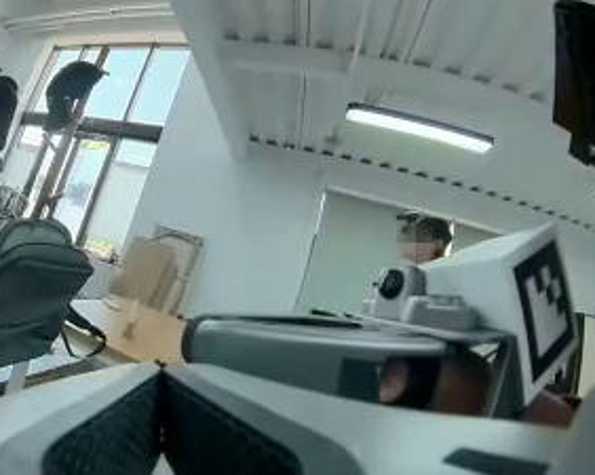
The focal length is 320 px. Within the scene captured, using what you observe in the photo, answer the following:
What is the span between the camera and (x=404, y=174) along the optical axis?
4.231 m

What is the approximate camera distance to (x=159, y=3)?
12.796 feet

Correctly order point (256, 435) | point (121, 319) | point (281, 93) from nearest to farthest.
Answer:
point (256, 435) < point (121, 319) < point (281, 93)

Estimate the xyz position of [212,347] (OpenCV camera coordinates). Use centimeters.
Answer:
(-3.2, 4.5, 12.3)

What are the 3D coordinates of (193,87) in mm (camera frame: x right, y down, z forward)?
(-1402, -2223, 4218)

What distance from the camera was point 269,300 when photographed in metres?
3.900

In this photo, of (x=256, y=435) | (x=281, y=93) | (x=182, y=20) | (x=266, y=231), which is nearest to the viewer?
(x=256, y=435)

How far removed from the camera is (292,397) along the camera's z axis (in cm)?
9.0

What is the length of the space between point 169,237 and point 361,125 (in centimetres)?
258.2

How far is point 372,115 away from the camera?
2487 mm

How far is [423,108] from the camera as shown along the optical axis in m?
2.809

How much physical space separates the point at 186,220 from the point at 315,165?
1.802 m

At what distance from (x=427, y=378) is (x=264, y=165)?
13.561 feet

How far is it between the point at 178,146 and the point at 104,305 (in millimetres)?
3212

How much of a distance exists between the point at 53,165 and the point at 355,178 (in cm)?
379.1

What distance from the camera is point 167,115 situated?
163.43 inches

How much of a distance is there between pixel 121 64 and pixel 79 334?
5.425 m

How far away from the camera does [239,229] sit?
3.987 metres

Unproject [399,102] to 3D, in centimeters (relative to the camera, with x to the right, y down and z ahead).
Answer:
(93.8, -112.3, 278.7)

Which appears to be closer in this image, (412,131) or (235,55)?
(235,55)

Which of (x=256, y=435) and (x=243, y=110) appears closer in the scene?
(x=256, y=435)

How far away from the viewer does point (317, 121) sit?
339.2 centimetres

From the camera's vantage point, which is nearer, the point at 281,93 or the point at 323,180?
the point at 281,93
